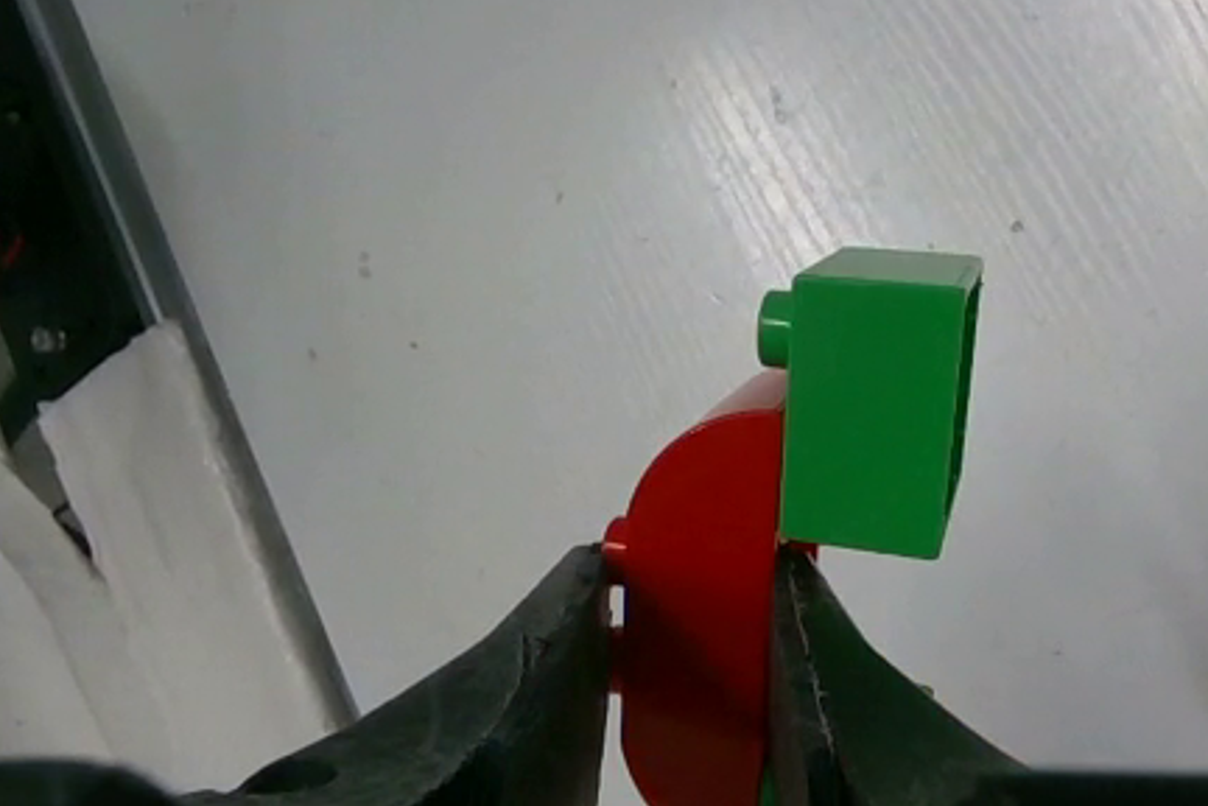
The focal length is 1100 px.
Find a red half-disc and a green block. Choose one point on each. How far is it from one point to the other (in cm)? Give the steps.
Red half-disc: at (703, 681), depth ≈ 13.9 cm
Green block: at (876, 401), depth ≈ 12.1 cm
Offset across the image ≈ 4.0 cm
Depth offset = 13.9 − 12.1 = 1.8 cm
Straight-line distance = √(offset across the image² + depth offset²) = √(4.0² + 1.8²) = 4.4 cm
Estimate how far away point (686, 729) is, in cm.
14.1
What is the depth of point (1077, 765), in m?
0.28
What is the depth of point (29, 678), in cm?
49.7
